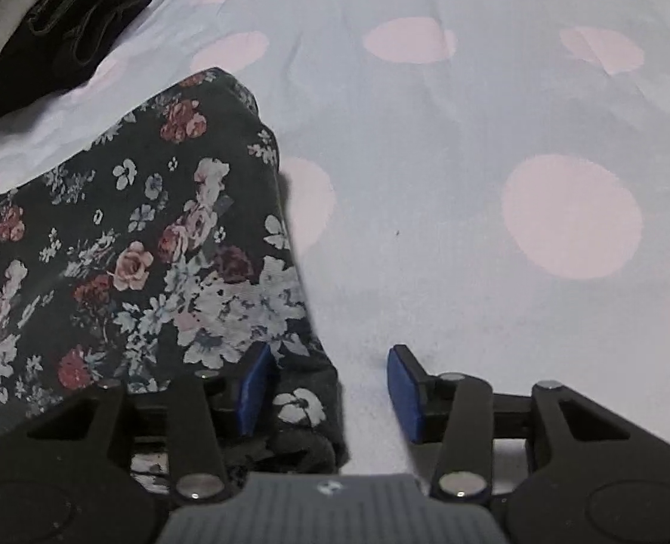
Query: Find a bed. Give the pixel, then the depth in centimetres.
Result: 519,87, 24 centimeters
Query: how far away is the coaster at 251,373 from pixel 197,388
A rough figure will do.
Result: I don't see a coaster.
